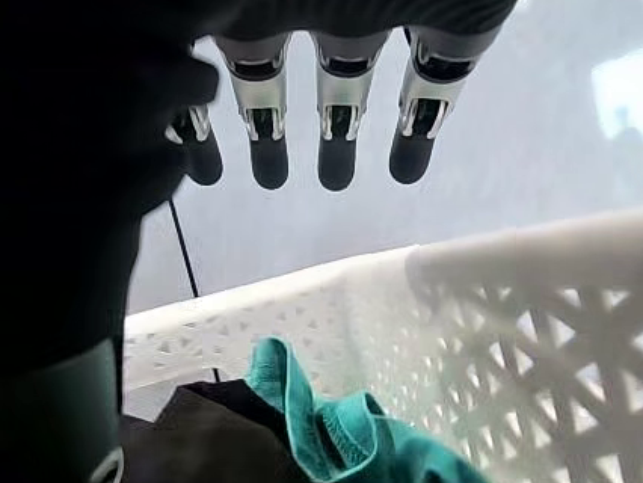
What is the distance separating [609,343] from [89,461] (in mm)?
110

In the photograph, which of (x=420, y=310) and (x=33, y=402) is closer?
(x=33, y=402)

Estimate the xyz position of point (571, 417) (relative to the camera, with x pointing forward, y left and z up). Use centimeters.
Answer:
(12.1, -6.3, -4.5)

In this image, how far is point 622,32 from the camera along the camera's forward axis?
386 mm

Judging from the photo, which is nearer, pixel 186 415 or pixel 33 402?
pixel 33 402

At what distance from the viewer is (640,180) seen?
376 mm

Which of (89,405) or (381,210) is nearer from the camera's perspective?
(89,405)

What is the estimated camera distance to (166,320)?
0.789 feet

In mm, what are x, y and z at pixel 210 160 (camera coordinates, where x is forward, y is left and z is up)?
(163, 38, 27)

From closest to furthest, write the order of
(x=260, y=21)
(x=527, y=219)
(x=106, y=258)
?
(x=106, y=258) → (x=260, y=21) → (x=527, y=219)

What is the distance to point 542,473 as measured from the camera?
0.409 ft

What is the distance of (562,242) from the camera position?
109 mm

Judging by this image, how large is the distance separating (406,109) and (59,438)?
4.73 inches

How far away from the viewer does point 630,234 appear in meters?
0.095

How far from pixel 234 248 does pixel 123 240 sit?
419 mm

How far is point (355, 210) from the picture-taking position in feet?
1.454

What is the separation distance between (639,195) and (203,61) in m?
0.400

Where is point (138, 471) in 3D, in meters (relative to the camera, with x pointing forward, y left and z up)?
(0.100, 0.041, -0.051)

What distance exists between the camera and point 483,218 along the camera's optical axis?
1.342 ft

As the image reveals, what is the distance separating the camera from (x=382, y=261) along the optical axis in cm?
20.8

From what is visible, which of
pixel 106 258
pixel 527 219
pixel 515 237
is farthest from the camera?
pixel 527 219

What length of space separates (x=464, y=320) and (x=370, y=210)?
301mm

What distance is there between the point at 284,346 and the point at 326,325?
71 millimetres
